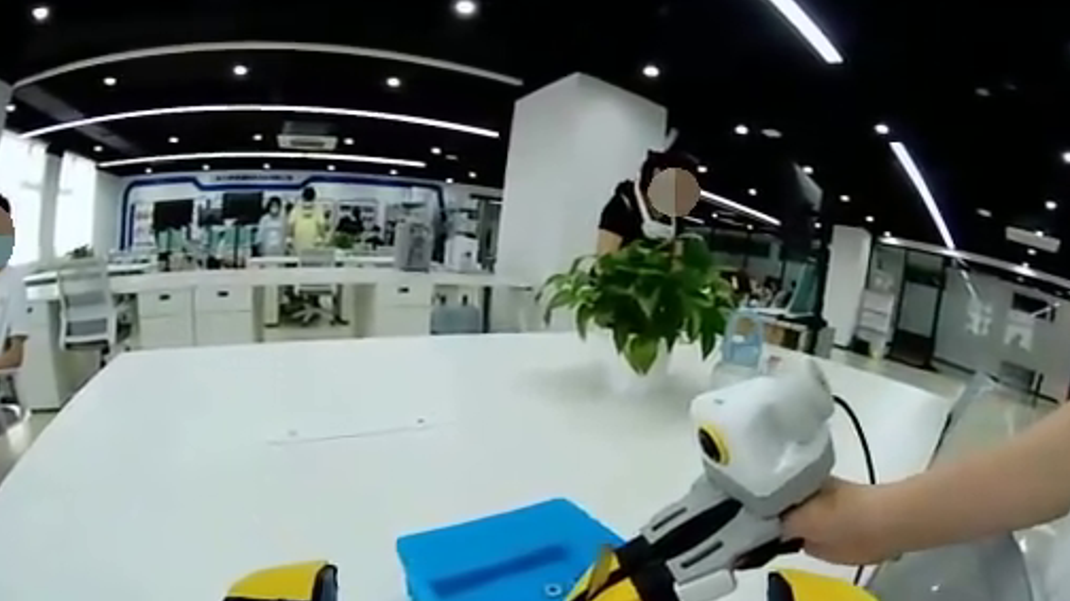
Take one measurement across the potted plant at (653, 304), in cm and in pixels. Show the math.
Actual size ≈ 32.2 cm
Opposite edges: (578, 326), (727, 283)
Apparent size = √((727 - 578)² + (326 - 283)²) = 155 px
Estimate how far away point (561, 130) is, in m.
3.176
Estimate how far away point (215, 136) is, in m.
4.069
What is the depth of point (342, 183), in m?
5.076
